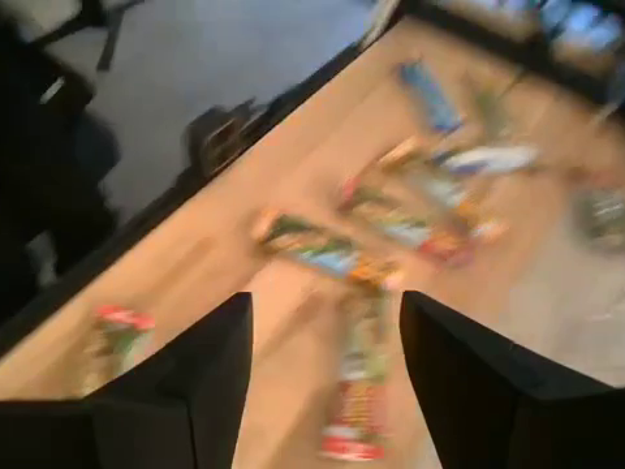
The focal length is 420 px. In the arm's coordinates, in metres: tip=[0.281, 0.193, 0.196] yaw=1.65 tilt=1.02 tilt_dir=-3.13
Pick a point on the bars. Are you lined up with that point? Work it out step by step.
Bars: at (330, 254)
Going straight down, the gripper lands at: (269, 461)
Error right in the image ≈ 0.045 m
Error up in the image ≈ 0.152 m
Image right, in the arm's axes = (cos(yaw), sin(yaw)) = (cos(1.65), sin(1.65)) = (-0.079, 0.997)
Image up, in the arm's axes = (-sin(yaw), cos(yaw)) = (-0.997, -0.079)
Move = error right × image right + error up × image up = 0.045 × (-0.079, 0.997) + 0.152 × (-0.997, -0.079) = (-0.155, 0.033) m
Target = tip + move = (0.281, 0.193) + (-0.155, 0.033) = (0.126, 0.226) m
Length of the move = √((-0.155)² + 0.033²) = 0.158 m
Lined up (within 0.02 m)? 0.158 ≥ 0.02, so no
